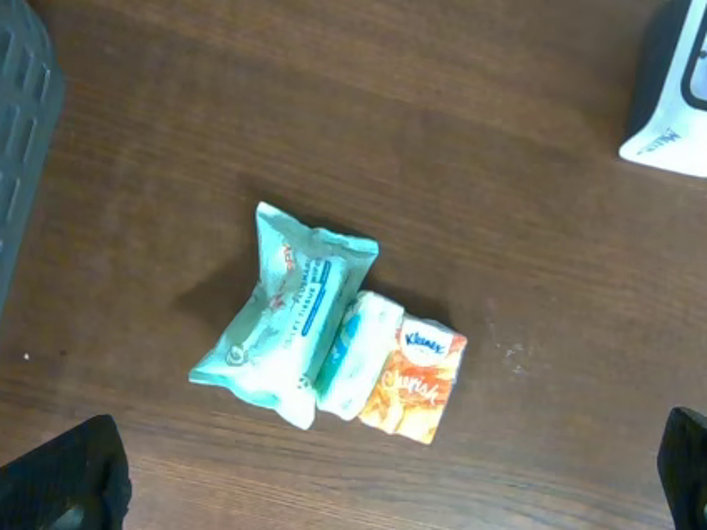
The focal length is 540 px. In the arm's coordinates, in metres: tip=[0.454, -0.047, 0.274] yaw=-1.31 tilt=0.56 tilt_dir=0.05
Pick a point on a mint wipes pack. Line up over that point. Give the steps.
Mint wipes pack: pixel (264, 360)
Spot straight below the gripper: (344, 342)
Offset right in the picture ≈ -0.047 m
Offset up in the picture ≈ -0.010 m
Picture right, in the arm's axes = (cos(yaw), sin(yaw)) = (cos(-1.31), sin(-1.31)) = (0.258, -0.966)
Picture up, in the arm's axes = (-sin(yaw), cos(yaw)) = (0.966, 0.258)
Move = offset right * picture right + offset up * picture up = -0.047 * (0.258, -0.966) + (-0.010) * (0.966, 0.258) = (-0.022, 0.043) m
New position = tip + move = (0.454, -0.047) + (-0.022, 0.043) = (0.432, -0.004) m
Distance to move = sqrt((-0.022)^2 + 0.043^2) = 0.048 m
Lined up before the move (within 0.02 m)? 0.048 >= 0.02, so no
